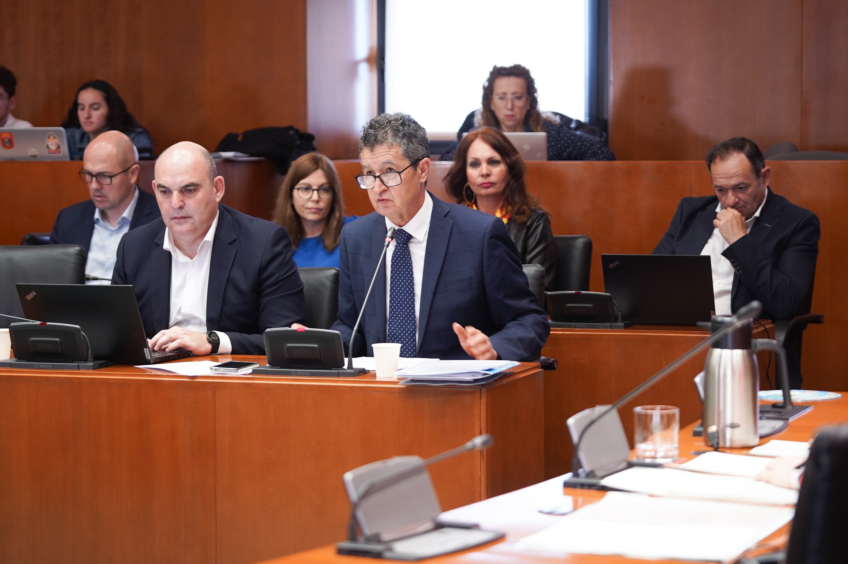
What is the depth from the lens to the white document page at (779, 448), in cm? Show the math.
Edges: (749, 450), (808, 450)
Physical span across the view ≈ 10.4 cm
Span in the image = 808 - 749 = 59 px
Focal length ≈ 1920 px
Depth = focal length * physical span / span in the image = 1920 * 10.4 / 59 = 338.4 cm
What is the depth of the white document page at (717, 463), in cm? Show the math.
Edges: (674, 465), (772, 459)
Physical span across the view ≈ 16.2 cm
Span in the image = sqrt((772 - 674)^2 + (465 - 459)^2) = 98 px
Depth = focal length * physical span / span in the image = 1920 * 16.2 / 98 = 317.4 cm
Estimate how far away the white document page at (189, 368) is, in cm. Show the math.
Edges: (136, 366), (256, 366)
Physical span across the view ≈ 29.0 cm
Span in the image = 256 - 136 = 120 px
Depth = focal length * physical span / span in the image = 1920 * 29.0 / 120 = 464.0 cm
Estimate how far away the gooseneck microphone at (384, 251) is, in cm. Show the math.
Edges: (390, 228), (346, 368)
Physical span across the view ≈ 34.3 cm
Span in the image = sqrt((390 - 346)^2 + (368 - 228)^2) = 147 px
Depth = focal length * physical span / span in the image = 1920 * 34.3 / 147 = 448.0 cm
